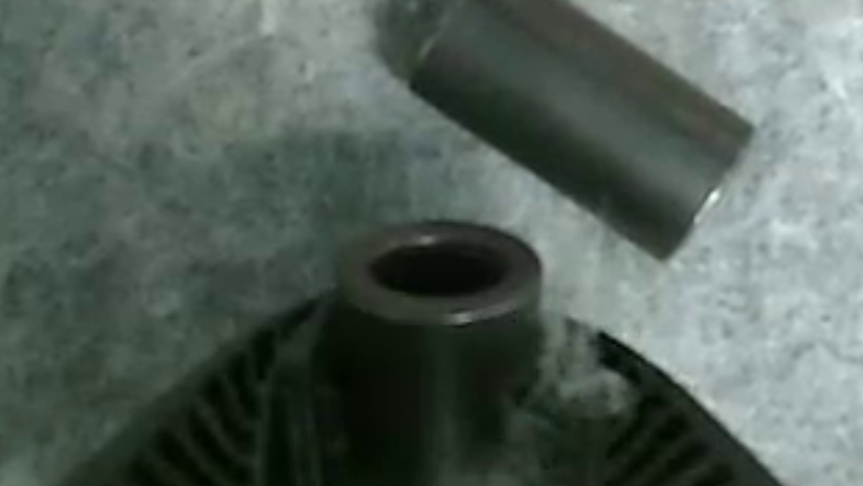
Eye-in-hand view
**Question:** Test: the dark matte cylindrical metal sleeve at [542, 81] width greater than 30 mm? Yes or no?
**Answer:** no

**Question:** Need the dark matte cylindrical metal sleeve at [542, 81]'s length. [millimeters]
**Answer:** approximately 33 mm

**Question:** Estimate how far from the lens the dark matte cylindrical metal sleeve at [542, 81] is. [millimeters]
**Answer:** approximately 126 mm

